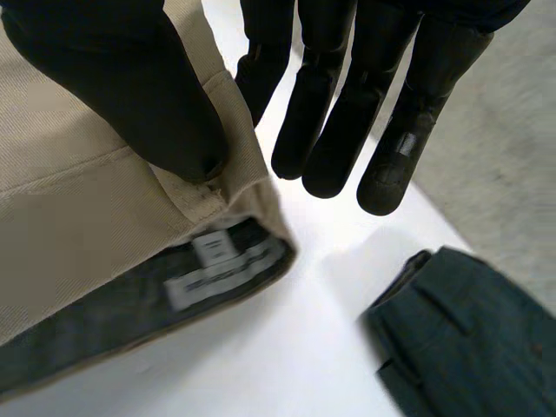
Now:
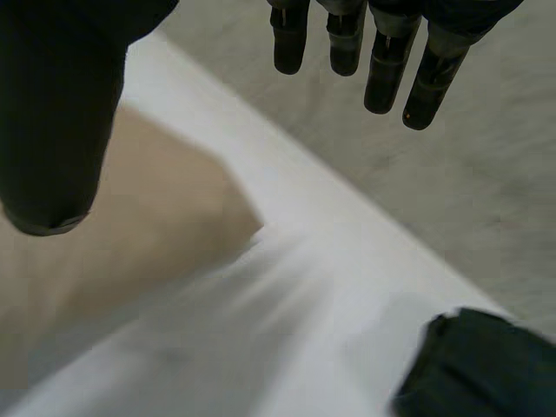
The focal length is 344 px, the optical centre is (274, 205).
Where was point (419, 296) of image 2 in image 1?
[407, 233]
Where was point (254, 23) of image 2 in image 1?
out of view
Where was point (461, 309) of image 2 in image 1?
[442, 247]
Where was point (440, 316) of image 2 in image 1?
[422, 251]
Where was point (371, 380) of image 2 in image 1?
[347, 292]
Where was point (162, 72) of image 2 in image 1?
out of view
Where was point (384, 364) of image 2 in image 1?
[362, 282]
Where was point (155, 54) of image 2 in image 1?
out of view
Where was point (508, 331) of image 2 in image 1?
[485, 271]
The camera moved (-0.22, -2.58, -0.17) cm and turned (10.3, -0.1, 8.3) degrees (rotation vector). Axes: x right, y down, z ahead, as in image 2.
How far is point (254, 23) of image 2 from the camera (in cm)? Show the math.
Match in image 1: out of view, so can't triangulate
Depth by eye: about 67.5 cm
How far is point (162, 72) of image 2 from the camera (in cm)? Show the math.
Match in image 1: out of view, so can't triangulate
Depth by eye: about 58.0 cm
